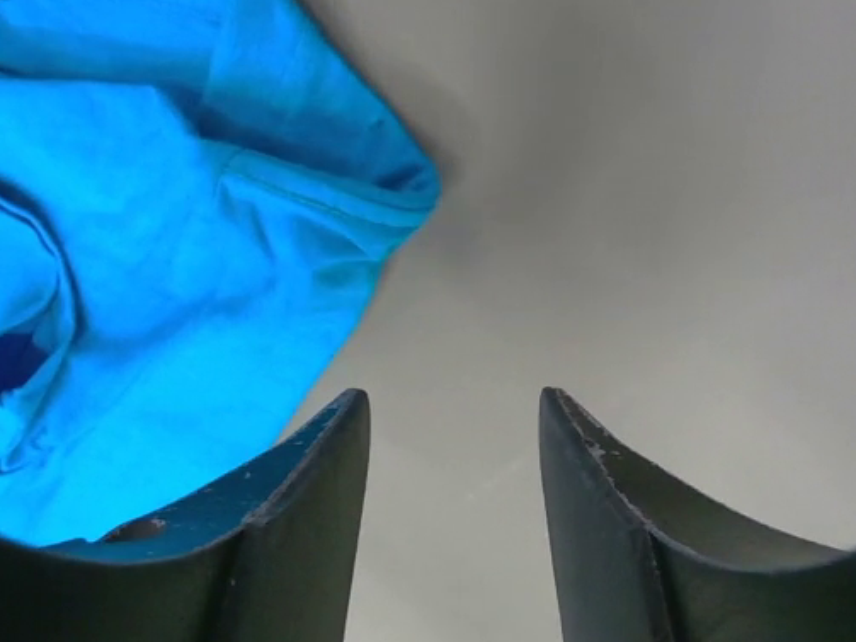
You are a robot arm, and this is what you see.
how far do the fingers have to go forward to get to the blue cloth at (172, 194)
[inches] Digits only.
2.3
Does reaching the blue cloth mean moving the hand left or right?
left
